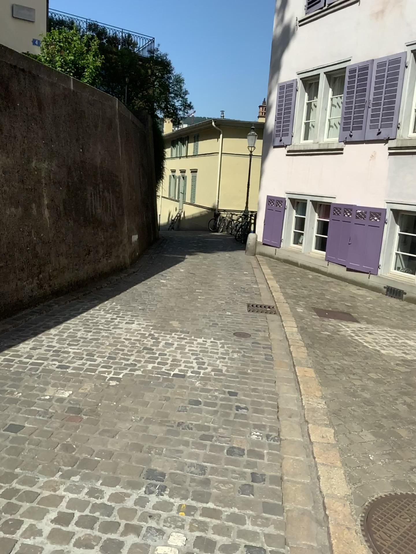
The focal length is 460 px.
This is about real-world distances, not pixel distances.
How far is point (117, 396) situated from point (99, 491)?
0.99 m

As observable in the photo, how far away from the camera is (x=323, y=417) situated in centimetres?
294

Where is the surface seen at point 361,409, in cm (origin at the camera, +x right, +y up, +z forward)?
(105, -92, 318)

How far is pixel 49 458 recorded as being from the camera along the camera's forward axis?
2.31 meters

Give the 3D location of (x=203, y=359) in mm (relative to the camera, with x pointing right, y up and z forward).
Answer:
(-44, -710, 3912)

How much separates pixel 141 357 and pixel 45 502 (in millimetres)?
1864

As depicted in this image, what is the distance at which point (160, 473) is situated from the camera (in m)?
2.27

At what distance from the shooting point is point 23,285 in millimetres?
4734

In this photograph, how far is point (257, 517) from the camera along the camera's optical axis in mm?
2039

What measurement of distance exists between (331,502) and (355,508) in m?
0.12

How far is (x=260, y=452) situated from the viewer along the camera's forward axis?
8.34 feet

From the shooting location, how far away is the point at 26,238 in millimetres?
4805

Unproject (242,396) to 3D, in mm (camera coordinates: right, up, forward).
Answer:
(237, -847, 3244)

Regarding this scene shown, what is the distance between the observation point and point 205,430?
272 centimetres

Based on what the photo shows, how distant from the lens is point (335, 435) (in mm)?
2787

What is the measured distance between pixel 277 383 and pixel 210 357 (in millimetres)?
700

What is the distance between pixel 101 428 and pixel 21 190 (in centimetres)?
306

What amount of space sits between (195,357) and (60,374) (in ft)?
3.71
